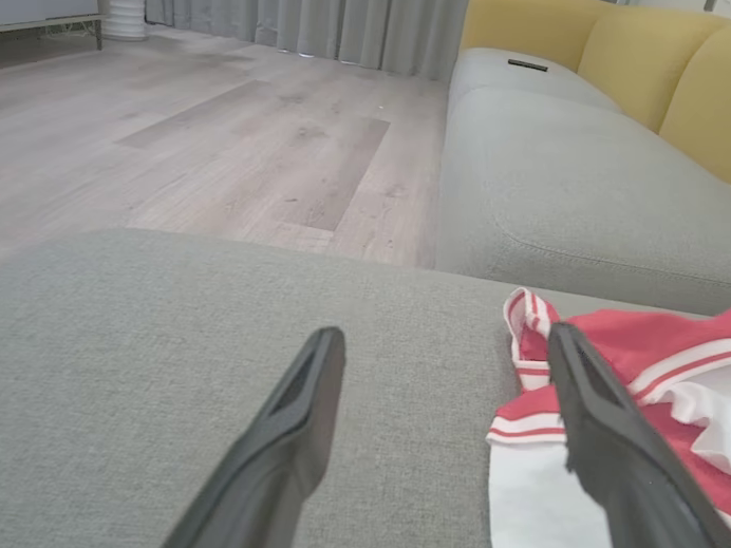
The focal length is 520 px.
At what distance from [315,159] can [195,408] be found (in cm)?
156.1

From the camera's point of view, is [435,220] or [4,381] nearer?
[4,381]

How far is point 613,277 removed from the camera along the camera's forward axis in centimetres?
59.4

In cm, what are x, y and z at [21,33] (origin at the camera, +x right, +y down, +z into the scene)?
(-167.0, -117.8, 277.0)

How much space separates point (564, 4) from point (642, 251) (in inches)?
92.37

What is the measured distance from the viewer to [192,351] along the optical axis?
30.9 centimetres

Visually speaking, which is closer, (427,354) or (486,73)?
(427,354)

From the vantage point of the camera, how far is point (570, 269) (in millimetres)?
597

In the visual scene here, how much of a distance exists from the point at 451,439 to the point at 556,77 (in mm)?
1885

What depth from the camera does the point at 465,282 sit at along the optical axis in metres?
0.430

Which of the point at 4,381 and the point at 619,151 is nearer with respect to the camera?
the point at 4,381

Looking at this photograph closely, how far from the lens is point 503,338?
1.126 ft

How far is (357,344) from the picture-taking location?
12.75 inches

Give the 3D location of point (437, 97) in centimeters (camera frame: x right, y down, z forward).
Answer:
(41.9, -101.2, 297.1)

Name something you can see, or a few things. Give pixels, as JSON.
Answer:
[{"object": "dark remote", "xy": [526, 63]}]

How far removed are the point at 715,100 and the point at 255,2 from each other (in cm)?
312.5

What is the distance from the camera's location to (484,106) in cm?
123.9

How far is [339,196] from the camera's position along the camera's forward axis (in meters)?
1.513
